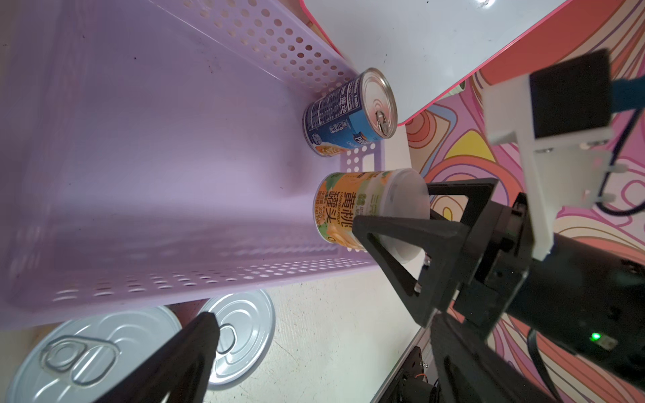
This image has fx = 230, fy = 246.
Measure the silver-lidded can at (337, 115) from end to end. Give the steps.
Actual size: about 13.2 cm
Edge pixels: (303, 127), (393, 98)
Size in the image = sqrt((393 - 303)^2 + (127 - 98)^2) = 95 px
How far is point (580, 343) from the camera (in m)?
0.124
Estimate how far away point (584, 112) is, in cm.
10.4
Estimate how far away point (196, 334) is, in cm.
8.5
